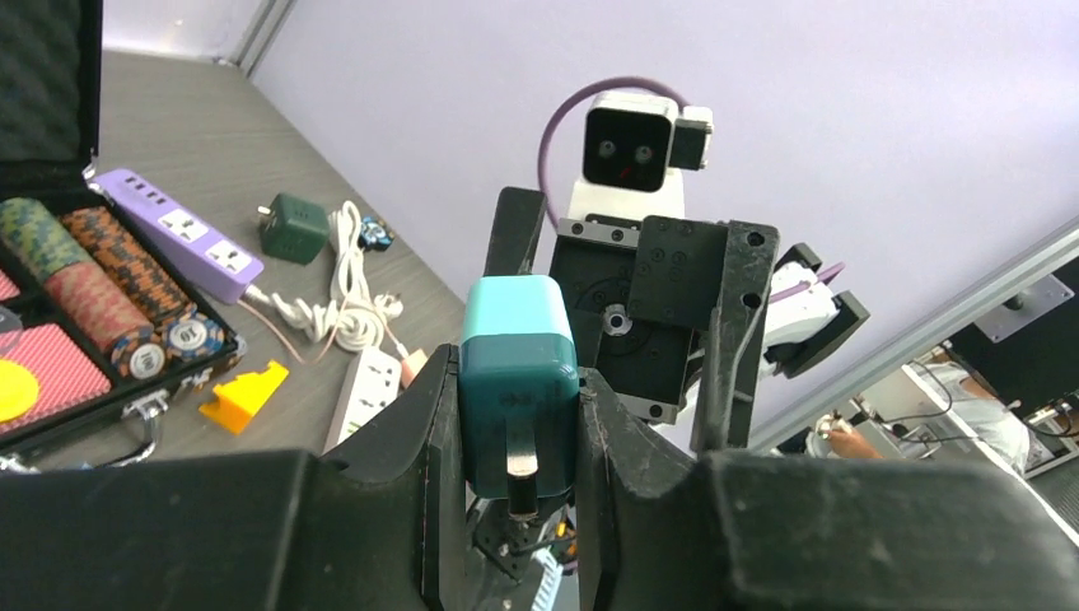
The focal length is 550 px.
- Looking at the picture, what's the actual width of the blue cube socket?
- 1.0 in
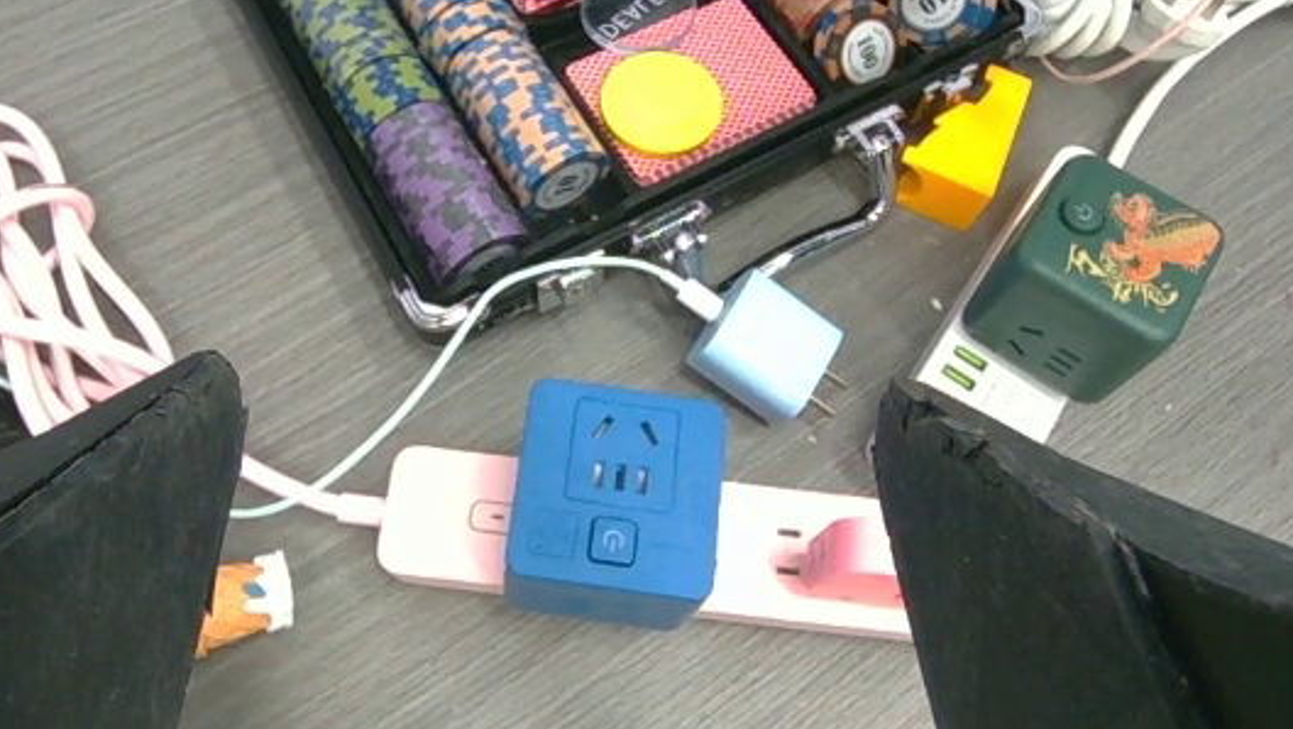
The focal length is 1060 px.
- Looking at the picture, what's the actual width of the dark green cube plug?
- 2.2 in
